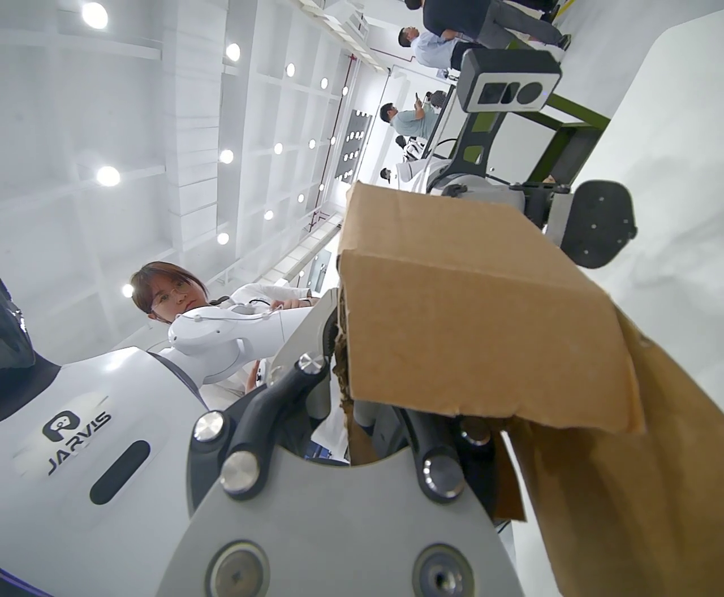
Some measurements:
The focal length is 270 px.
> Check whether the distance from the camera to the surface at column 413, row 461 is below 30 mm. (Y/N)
N
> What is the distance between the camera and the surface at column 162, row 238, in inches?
158.0 in
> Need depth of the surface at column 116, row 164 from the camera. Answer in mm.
3152 mm
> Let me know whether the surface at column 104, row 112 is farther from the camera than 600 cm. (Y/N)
N
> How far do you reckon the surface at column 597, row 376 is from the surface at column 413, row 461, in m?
0.049 m
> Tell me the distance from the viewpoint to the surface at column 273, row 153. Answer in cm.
506.8 cm
